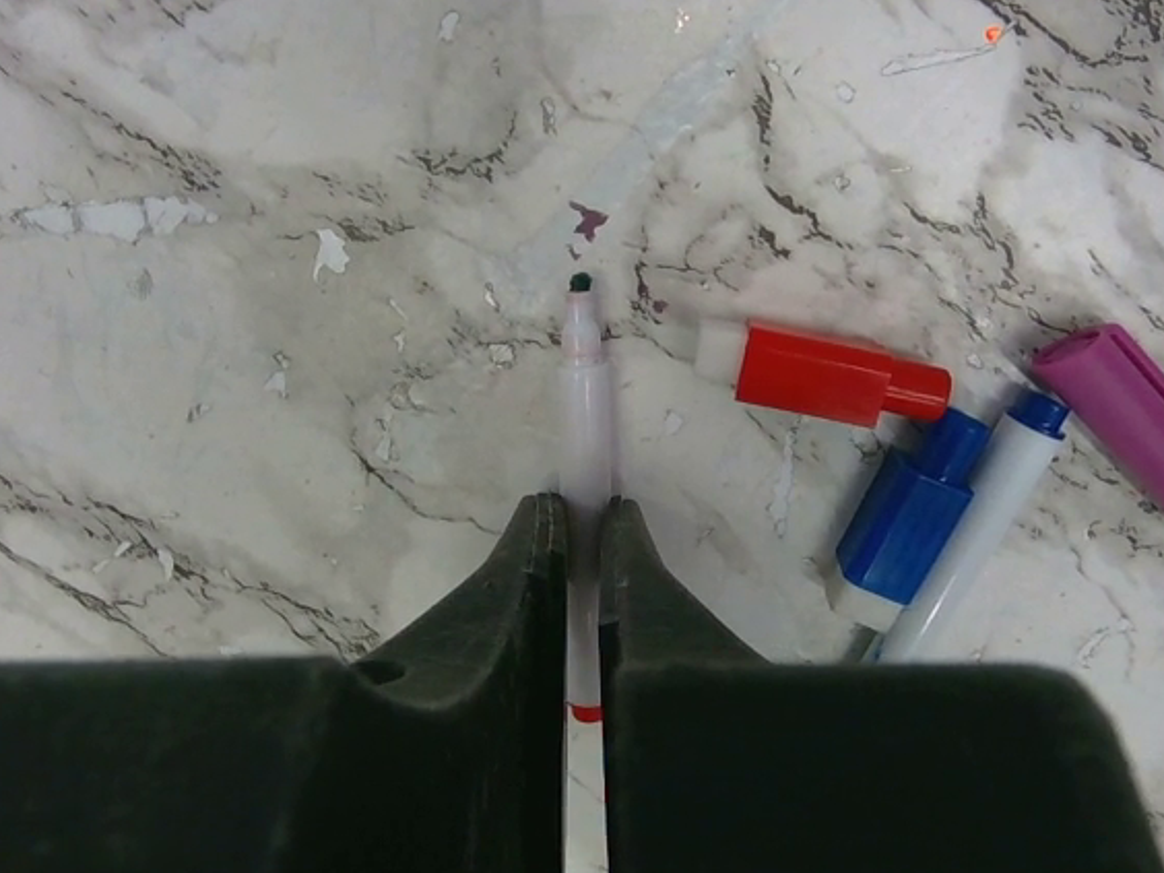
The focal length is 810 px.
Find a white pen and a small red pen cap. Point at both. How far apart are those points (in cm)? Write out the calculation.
White pen: at (587, 384), depth: about 14.3 cm
Small red pen cap: at (826, 376), depth: about 12.7 cm
Gap in the image plane: about 3.8 cm
Depth gap = 14.3 - 12.7 = 1.6 cm
Straight-line distance = sqrt(gap in the image plane^2 + depth gap^2) = sqrt(3.8^2 + 1.6^2) = 4.1 cm
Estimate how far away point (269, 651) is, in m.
0.170
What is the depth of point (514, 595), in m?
0.096
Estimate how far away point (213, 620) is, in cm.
16.9
